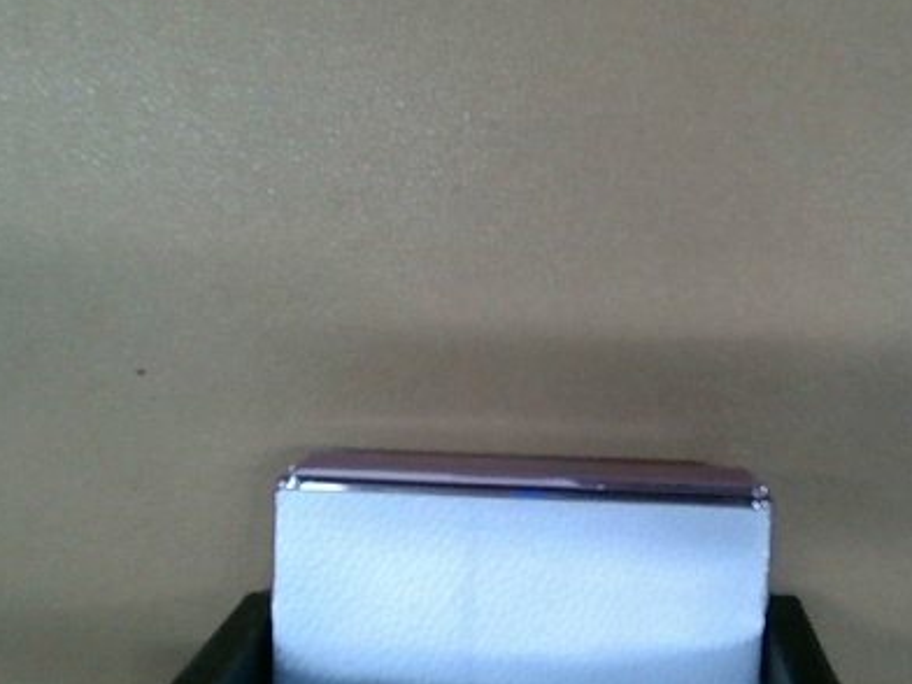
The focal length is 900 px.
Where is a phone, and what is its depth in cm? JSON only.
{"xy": [519, 636], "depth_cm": 13.1}
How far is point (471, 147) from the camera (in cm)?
14.8
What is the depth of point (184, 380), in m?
0.15
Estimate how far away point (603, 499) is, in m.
0.13
